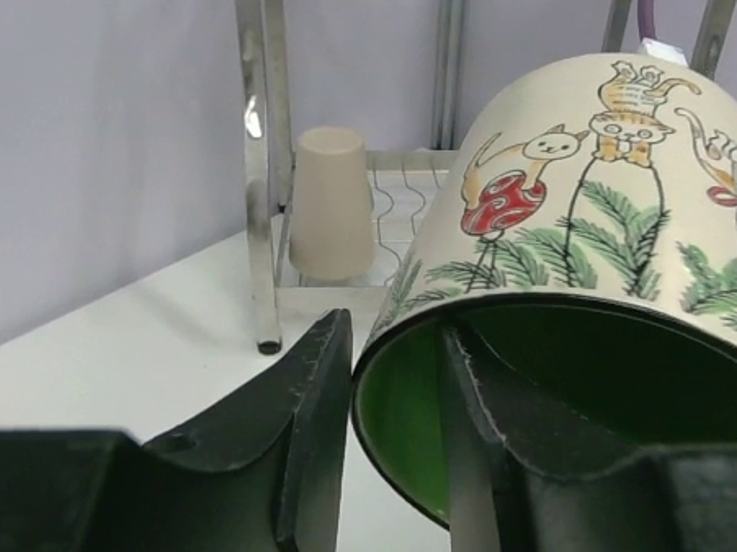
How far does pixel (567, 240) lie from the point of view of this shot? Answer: 12.1 centimeters
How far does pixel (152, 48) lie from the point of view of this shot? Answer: 60.9 centimeters
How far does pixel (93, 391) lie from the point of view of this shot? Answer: 57.1 centimeters
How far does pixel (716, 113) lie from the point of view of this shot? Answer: 15.6 centimeters
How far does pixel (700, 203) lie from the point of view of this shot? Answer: 12.8 centimeters
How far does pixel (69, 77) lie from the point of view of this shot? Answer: 56.3 centimeters
